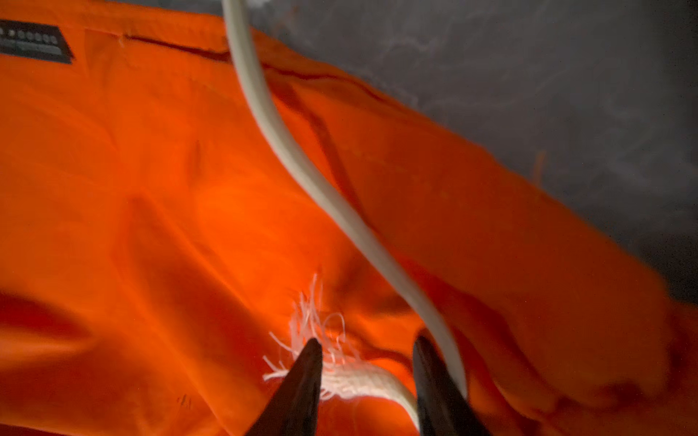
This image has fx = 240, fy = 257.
<question>Camera distance of the point at (405, 383) in mm? Answer in a sentence.</question>
<answer>From the viewpoint of this photo, the point at (405, 383) is 97 mm away.</answer>
<question>Which sits closer to the camera, the white drawstring at pixel (359, 380) or the point at (153, 375), in this frame? Answer in a sentence.</question>
<answer>Comparing the white drawstring at pixel (359, 380) with the point at (153, 375), the nearer to the camera is the white drawstring at pixel (359, 380).</answer>
<question>For this image, determine the depth of the point at (309, 33). Use mm. Answer in a sentence.</question>
<answer>As far as I can tell, the point at (309, 33) is 73 mm from the camera.</answer>
<question>How far back from the lens is the point at (336, 247) in mm? Answer in a sentence.</question>
<answer>The camera depth at the point at (336, 247) is 87 mm.</answer>
<question>distance the point at (281, 414) and the white drawstring at pixel (359, 380)
Use mm. Answer in a sentence.</question>
<answer>The distance from the point at (281, 414) to the white drawstring at pixel (359, 380) is 50 mm.</answer>
<question>Using depth, how far is the point at (309, 33) from the point at (167, 257) in mm? Answer in a sentence.</question>
<answer>The point at (167, 257) lies at a distance from the point at (309, 33) of about 116 mm.</answer>
<question>How far back from the lens is the point at (357, 157) in mm? Answer in a sentence.</question>
<answer>Looking through the camera, the point at (357, 157) is about 73 mm away.</answer>
<question>How far off is the point at (281, 414) from whoever took this picture in mm? Answer in a sentence.</question>
<answer>The range from the camera to the point at (281, 414) is 59 mm.</answer>
